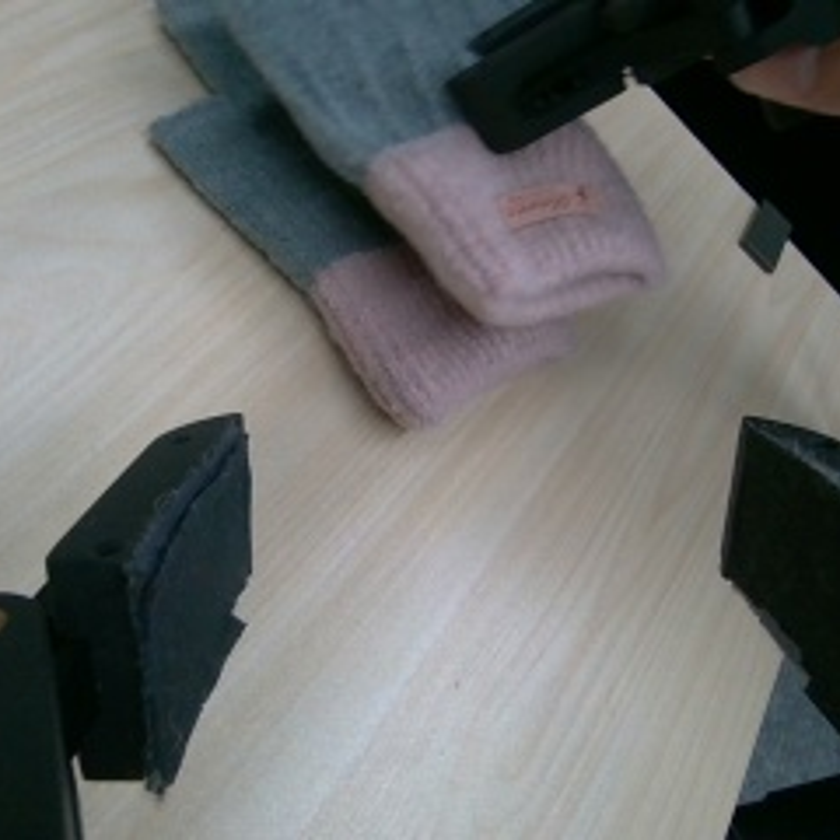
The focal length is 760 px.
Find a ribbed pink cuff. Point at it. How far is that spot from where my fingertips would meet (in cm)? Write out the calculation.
Where the fingertips would meet: at (488, 470), depth ≈ 11.4 cm
Ribbed pink cuff: at (523, 222), depth ≈ 19.5 cm
Forward = object depth - fingertip depth = 19.5 - 11.4 = 8.1 cm
Right of the fingertips ≈ 1.6 cm
Down from the fingertips ≈ -5.8 cm
Total distance = sqrt(forward^2 + right^2 + down^2) = sqrt(8.1^2 + 1.6^2 + (-5.8)^2) = 10.1 cm
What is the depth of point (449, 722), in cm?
19.1
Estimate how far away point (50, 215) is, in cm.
19.3
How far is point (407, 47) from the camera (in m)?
0.202
